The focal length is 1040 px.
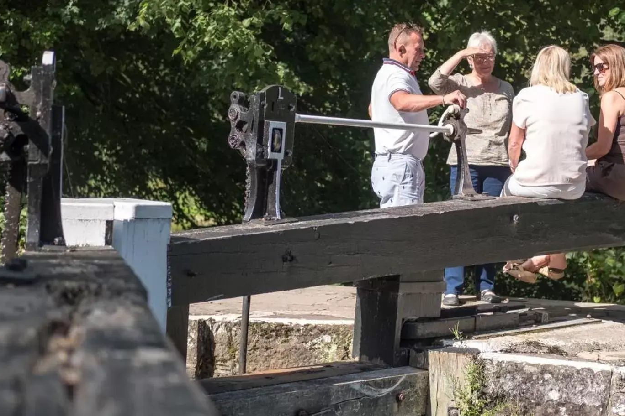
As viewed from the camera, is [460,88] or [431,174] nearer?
[460,88]

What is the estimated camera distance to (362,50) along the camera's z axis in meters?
9.02

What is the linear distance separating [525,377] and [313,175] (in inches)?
202

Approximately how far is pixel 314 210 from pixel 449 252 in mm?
4679

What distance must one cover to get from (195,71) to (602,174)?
14.1 ft

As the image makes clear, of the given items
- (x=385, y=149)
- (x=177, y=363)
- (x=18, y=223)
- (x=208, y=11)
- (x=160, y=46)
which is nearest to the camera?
(x=177, y=363)

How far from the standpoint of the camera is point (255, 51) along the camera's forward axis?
7742mm

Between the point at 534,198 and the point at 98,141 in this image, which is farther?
the point at 98,141

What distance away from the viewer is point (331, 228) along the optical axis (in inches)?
174

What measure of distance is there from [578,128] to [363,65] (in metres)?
4.22

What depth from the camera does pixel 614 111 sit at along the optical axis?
525cm

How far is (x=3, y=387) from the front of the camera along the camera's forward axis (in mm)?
1049

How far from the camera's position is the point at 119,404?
1011 mm

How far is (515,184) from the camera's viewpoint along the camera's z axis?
5.19 m

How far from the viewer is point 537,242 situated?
5.14 meters

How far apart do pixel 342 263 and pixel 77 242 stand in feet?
4.50

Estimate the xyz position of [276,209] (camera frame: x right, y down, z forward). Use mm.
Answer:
(-151, 7, 4386)

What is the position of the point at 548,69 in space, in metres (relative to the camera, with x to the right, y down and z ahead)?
(1.15, -0.68, 5.04)

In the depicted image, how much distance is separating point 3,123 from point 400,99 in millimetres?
2652

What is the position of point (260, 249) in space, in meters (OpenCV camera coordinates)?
(-0.21, 0.17, 4.21)

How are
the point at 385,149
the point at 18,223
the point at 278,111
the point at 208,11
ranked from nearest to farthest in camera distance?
the point at 18,223 → the point at 278,111 → the point at 385,149 → the point at 208,11

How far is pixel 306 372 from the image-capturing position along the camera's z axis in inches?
186

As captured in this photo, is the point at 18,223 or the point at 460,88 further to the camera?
the point at 460,88
